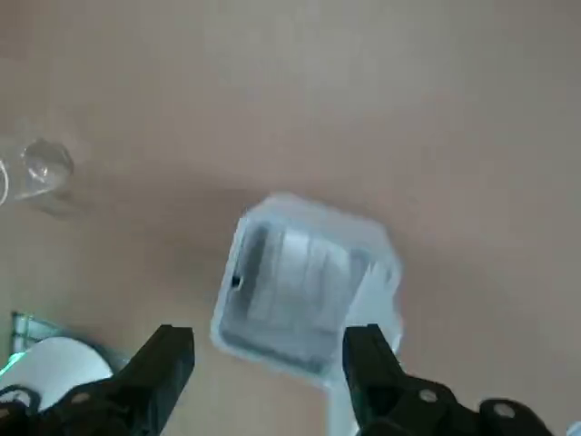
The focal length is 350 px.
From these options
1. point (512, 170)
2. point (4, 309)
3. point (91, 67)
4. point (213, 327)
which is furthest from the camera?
point (4, 309)

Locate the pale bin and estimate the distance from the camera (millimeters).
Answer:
(296, 291), 392 millimeters

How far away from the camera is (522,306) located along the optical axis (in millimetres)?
410

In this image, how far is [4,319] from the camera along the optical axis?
0.534 metres

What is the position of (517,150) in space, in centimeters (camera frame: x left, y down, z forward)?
(-23.5, -7.5, 36.5)

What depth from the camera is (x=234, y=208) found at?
0.429 m

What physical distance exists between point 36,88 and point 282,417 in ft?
1.781

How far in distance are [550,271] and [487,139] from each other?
16.9 cm

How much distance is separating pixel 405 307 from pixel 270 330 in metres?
0.170

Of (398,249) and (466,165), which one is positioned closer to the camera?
(466,165)

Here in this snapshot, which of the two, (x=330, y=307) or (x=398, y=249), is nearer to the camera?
(x=330, y=307)

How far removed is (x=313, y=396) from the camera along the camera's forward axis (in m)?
0.489

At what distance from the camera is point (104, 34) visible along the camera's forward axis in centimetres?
39.5

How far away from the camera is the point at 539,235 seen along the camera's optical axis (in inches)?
15.16

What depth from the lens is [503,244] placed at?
394 mm

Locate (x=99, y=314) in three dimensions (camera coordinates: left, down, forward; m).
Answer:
(0.281, 0.135, 0.505)

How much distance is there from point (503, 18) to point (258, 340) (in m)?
0.401

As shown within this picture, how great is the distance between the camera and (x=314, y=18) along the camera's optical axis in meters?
0.359
